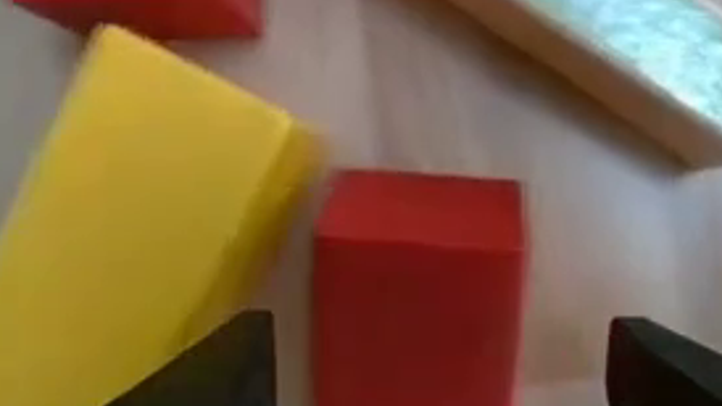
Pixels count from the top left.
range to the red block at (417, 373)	12.2 centimeters
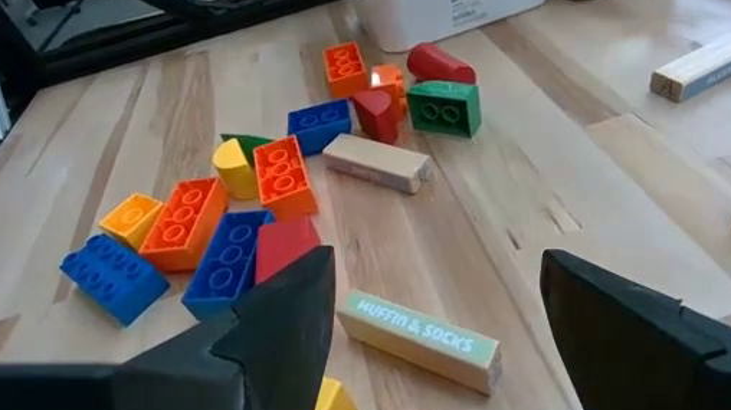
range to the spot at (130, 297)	27.4 centimeters
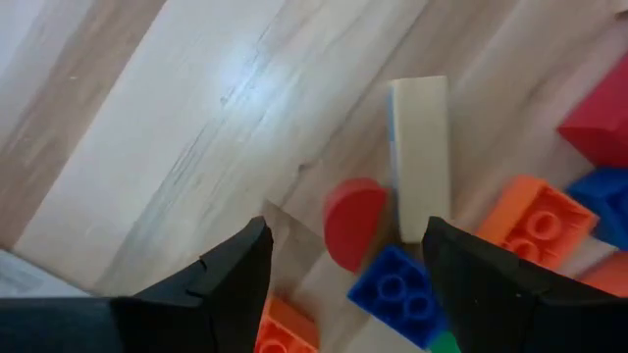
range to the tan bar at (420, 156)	14.2 centimeters
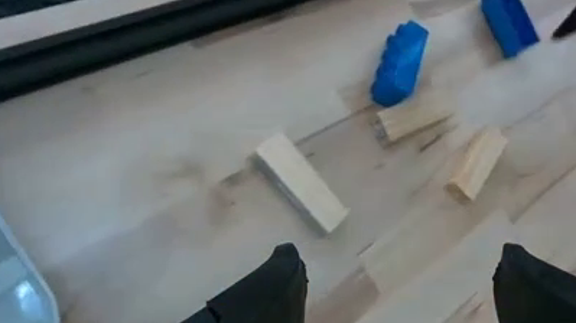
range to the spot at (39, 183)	28.1 centimeters
